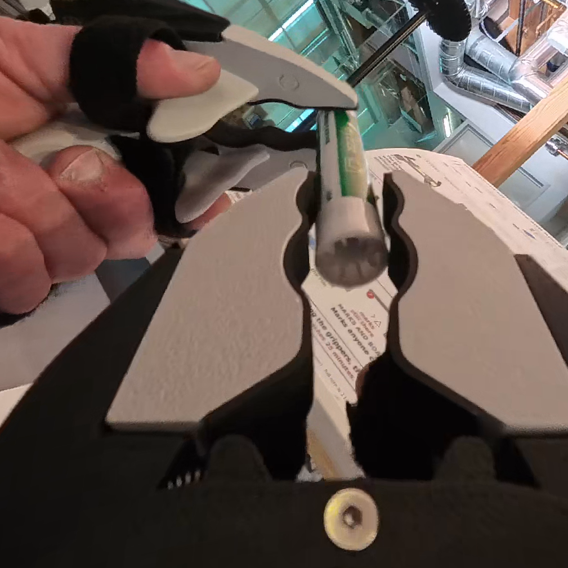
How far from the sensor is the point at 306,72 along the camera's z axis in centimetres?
15.7

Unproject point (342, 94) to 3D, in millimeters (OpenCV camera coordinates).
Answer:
(22, -72, 159)

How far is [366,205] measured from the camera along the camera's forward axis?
0.385 feet

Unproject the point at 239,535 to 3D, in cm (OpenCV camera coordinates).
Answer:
(-0.4, 2.6, 5.5)

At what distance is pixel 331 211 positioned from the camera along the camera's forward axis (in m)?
0.12

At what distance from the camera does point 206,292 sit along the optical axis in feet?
0.29

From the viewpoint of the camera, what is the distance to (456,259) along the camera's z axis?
89 millimetres

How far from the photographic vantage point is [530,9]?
10.054 ft

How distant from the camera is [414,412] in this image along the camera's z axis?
0.07 metres

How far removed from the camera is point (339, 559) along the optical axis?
0.05 meters

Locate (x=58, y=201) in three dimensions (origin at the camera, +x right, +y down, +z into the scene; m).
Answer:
(-0.067, -0.028, 0.149)

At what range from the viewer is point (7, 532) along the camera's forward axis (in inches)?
2.47
